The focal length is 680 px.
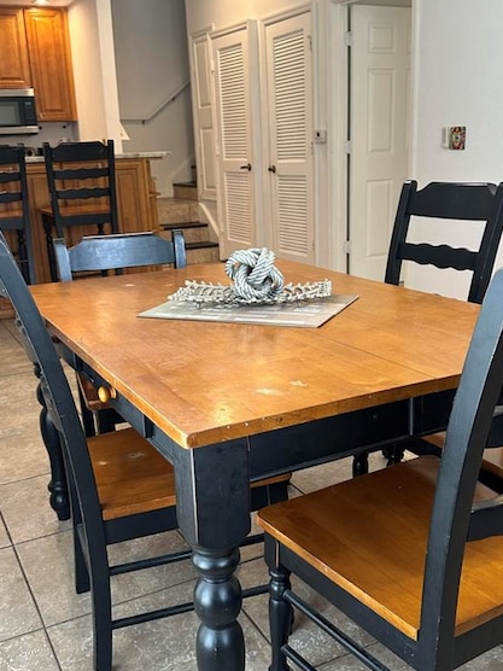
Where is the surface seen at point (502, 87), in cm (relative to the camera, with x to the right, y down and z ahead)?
(132, -130, 359)

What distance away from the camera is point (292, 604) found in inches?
53.8

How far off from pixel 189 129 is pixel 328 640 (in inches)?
274

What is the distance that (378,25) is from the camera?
4.91m

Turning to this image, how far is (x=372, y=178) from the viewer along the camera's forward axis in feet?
16.8

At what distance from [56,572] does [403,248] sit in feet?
4.73

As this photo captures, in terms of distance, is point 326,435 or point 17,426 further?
point 17,426

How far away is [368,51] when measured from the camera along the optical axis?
16.1ft

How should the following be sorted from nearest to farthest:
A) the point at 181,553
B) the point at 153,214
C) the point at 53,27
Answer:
the point at 181,553 → the point at 153,214 → the point at 53,27

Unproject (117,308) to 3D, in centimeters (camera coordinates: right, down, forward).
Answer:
(-34, -7, 173)

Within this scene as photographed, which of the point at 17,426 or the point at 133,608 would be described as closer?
the point at 133,608

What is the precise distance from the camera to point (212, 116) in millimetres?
6556

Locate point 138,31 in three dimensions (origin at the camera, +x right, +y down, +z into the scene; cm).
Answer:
(-122, -326, 734)

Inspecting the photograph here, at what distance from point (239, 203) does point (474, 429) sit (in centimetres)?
564

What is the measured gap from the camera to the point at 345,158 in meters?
5.03

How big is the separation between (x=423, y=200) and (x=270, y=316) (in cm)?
88

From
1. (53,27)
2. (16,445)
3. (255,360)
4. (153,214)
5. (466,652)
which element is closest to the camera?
(466,652)

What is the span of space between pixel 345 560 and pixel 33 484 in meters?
1.60

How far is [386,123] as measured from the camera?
16.7 ft

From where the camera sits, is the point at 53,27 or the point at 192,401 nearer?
the point at 192,401

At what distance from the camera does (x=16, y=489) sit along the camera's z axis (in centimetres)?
239

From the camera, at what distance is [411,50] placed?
13.6 ft

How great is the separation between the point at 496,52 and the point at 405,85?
1.56 metres
